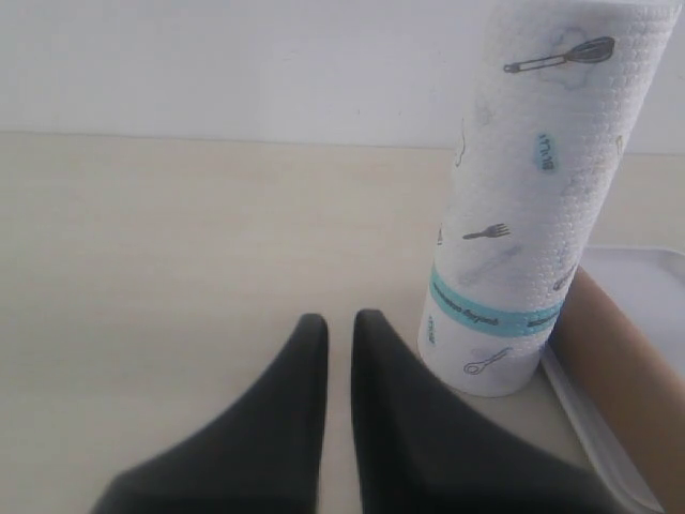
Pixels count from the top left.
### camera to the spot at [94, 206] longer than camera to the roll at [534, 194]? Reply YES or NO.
YES

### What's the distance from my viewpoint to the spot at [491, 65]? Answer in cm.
25 cm

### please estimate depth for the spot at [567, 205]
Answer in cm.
26 cm

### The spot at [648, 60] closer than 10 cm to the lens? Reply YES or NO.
NO

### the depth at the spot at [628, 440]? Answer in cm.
31 cm

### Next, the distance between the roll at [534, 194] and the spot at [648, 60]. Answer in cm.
7 cm

